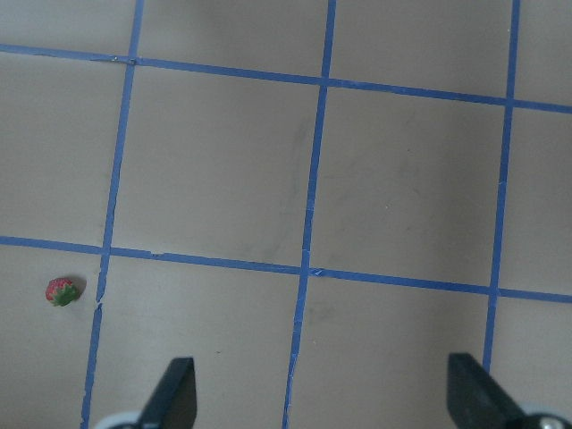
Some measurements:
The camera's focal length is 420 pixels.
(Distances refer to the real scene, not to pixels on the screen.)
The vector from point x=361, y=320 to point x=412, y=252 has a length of 10.4 centimeters.
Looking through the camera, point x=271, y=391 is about 50.5 centimeters away.
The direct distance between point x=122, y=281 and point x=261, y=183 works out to 20.6 centimeters.
